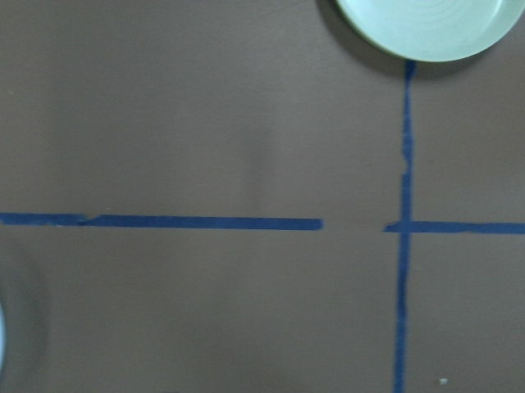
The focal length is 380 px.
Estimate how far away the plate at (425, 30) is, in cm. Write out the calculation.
Physical size ≈ 13.4 cm
Edges: (358, 30), (509, 30)
Size in the image = 509 - 358 = 151 px
Distance from the camera = focal length * physical size / size in the image = 380 * 13.4 / 151 = 33.7 cm
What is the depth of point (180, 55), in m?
0.318
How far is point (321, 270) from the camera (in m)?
0.323
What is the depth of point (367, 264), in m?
0.326
